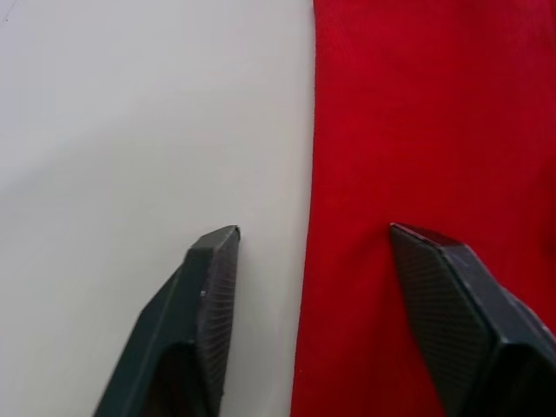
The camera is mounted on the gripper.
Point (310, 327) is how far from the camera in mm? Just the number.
87
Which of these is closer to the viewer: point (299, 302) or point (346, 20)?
point (299, 302)
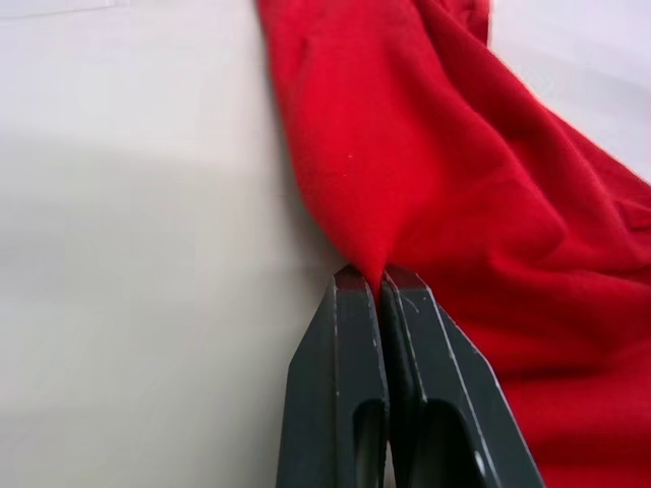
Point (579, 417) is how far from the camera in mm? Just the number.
87
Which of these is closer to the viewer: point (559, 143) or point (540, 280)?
point (540, 280)
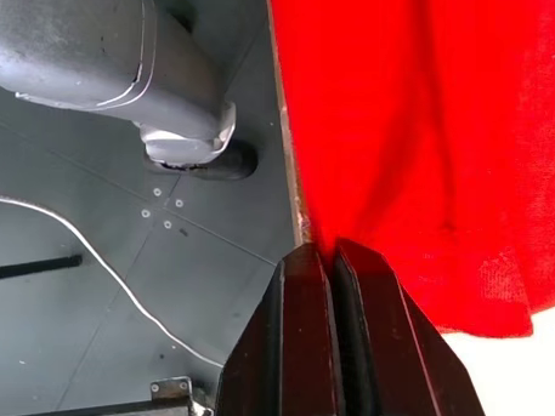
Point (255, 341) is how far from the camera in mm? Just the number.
70
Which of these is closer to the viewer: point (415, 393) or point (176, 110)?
point (415, 393)
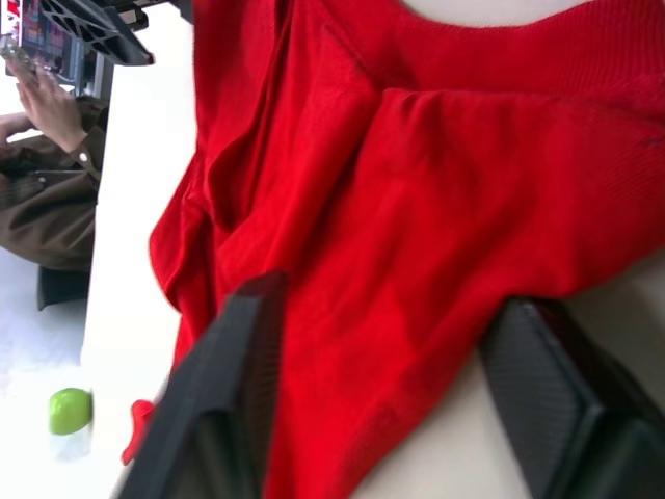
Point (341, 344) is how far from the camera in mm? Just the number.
118
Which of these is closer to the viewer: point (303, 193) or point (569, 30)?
point (569, 30)
